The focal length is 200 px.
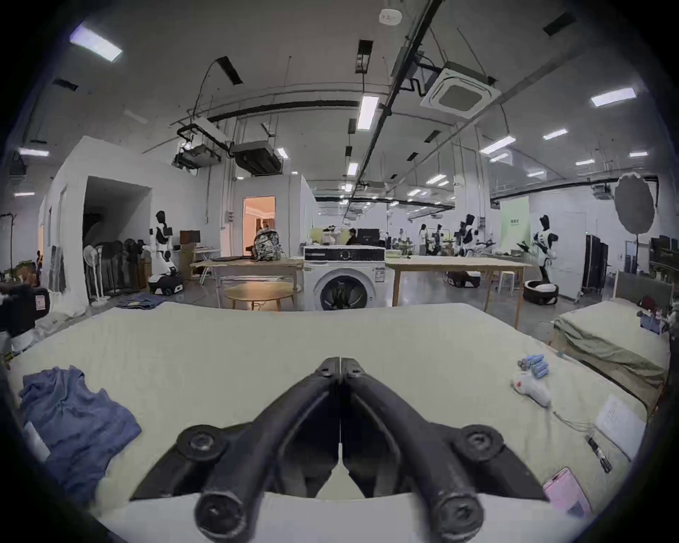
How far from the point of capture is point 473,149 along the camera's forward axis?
5092mm

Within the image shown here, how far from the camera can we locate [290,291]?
178.8 cm

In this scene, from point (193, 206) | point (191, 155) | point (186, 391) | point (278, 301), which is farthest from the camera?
point (193, 206)

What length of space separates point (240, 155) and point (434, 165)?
7513mm

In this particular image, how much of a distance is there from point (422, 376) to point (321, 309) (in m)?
1.095

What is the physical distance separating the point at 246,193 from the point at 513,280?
25.034 ft

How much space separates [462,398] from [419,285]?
13.760 ft

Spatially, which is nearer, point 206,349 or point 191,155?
point 206,349

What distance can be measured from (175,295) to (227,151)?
14.226 ft

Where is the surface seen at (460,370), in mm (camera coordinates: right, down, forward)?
(332, 270, 441)

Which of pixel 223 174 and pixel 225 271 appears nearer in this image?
pixel 225 271

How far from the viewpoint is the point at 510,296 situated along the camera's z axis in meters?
2.979

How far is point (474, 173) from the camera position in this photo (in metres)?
5.241

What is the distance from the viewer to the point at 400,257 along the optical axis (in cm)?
176.9

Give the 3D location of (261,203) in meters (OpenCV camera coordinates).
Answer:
(-2.660, -2.337, 6.289)

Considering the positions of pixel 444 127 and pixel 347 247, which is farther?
pixel 444 127

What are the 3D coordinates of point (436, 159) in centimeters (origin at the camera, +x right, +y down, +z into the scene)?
(411.6, -470.8, 699.9)

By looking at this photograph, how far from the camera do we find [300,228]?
20.446 ft

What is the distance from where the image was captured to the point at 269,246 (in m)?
1.591

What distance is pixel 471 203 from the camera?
5426mm

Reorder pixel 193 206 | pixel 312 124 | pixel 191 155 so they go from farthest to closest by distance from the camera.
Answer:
pixel 312 124 → pixel 193 206 → pixel 191 155

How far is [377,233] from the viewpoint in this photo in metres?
7.942

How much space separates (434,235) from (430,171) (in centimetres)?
343.0
